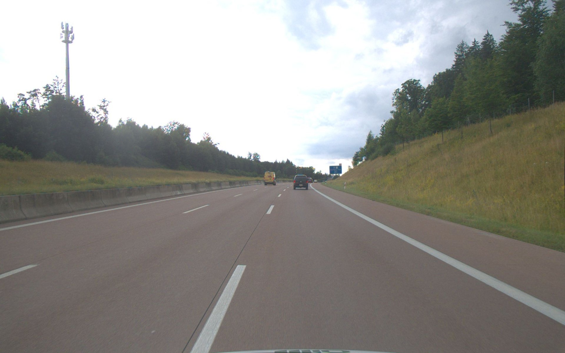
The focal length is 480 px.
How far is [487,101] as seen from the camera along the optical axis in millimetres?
42467

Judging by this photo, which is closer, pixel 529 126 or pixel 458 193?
pixel 458 193

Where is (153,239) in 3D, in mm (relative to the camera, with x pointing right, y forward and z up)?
(-3244, 11517, -1524)

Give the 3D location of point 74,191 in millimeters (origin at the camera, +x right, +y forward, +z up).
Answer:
(-9247, 20706, -720)

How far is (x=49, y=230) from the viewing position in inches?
516

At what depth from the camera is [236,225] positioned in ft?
49.5

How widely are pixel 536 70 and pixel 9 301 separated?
173 feet

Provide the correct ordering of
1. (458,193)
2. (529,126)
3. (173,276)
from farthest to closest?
(529,126) > (458,193) > (173,276)

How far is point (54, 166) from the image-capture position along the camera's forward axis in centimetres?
7602

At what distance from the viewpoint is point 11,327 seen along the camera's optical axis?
15.8 feet

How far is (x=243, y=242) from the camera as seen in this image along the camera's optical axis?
1100cm

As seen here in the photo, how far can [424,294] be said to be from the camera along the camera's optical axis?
247 inches

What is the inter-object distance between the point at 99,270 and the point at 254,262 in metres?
2.56

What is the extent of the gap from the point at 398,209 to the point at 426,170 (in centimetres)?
2146

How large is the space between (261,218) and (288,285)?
1098cm

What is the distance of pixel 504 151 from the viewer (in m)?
31.6

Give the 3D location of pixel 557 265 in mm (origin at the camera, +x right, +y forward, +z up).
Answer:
(4822, 8470, -1562)

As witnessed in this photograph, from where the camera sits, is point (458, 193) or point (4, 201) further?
point (458, 193)

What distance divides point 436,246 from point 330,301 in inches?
219

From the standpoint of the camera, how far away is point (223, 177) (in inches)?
2795

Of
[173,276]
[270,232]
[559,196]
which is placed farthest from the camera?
[559,196]

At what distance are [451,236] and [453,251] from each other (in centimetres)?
262

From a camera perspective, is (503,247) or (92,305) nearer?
(92,305)
